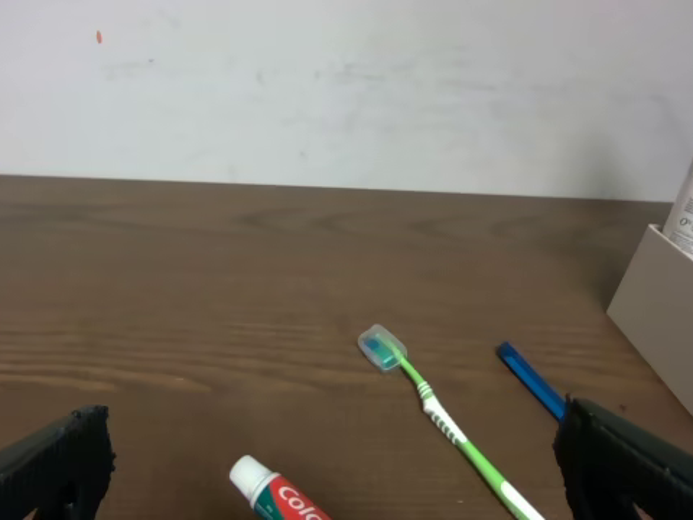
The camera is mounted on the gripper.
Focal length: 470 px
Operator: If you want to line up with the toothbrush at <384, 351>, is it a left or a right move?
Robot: Right
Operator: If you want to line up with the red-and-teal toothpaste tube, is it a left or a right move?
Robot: Left
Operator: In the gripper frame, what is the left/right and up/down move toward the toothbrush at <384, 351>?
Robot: Right: 0.044 metres, down: 0.140 metres
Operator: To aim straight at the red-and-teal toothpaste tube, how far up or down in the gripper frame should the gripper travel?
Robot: Down: 0.137 metres
